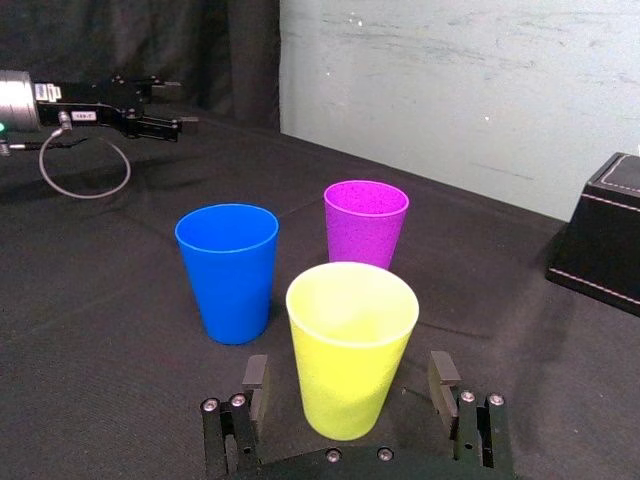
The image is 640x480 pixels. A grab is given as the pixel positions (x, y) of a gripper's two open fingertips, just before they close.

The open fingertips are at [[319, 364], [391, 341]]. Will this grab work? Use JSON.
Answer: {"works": false, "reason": "too_narrow"}

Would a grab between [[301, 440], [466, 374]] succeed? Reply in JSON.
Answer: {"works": false, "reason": "slips"}

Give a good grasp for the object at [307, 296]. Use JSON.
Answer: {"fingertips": [[268, 329], [431, 350]]}

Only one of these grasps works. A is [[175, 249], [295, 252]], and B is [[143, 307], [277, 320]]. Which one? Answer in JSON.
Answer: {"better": "A", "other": "slips"}

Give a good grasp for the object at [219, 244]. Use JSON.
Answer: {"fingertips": [[163, 271], [294, 259]]}

